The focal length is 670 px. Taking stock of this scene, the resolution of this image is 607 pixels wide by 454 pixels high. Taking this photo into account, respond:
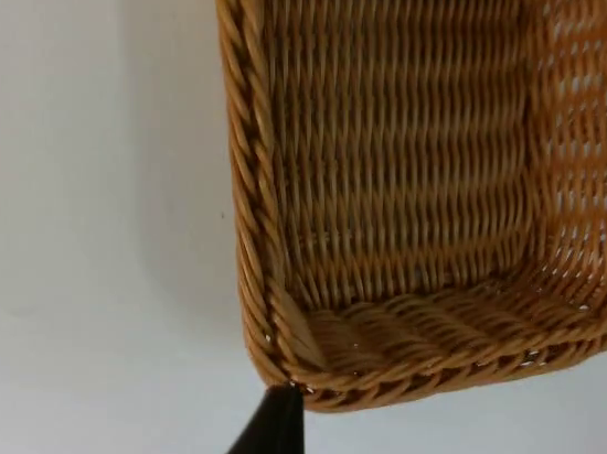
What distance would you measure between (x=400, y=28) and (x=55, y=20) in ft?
0.467

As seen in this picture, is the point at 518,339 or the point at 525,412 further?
the point at 525,412

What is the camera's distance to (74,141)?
0.272 m

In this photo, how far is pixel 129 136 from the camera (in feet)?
0.912

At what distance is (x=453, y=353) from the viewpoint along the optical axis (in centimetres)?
25.1

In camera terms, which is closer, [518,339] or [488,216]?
[518,339]

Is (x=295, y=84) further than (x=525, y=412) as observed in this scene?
No

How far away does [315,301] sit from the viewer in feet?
0.963

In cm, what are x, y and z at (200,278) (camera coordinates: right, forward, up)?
(-4.4, 28.8, -2.2)

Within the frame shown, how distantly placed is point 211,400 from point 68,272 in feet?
0.260

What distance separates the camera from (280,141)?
0.931ft

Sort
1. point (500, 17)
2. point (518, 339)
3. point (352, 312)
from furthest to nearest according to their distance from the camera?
point (500, 17), point (352, 312), point (518, 339)

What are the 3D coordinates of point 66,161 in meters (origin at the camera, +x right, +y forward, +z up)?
(-0.093, 0.271, 0.026)

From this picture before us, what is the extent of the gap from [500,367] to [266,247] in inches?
4.03

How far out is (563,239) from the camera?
32.4cm

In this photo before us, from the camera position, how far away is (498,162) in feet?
1.054

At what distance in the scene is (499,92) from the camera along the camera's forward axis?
1.057 ft

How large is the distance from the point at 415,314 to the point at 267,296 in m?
0.083

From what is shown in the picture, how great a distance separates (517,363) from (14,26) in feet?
0.757

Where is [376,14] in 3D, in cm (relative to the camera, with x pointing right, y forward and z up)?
(3.2, 29.9, 9.3)

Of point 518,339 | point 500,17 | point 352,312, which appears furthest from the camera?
point 500,17

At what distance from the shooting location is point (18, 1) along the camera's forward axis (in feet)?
0.867

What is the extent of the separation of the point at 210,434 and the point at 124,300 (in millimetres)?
69
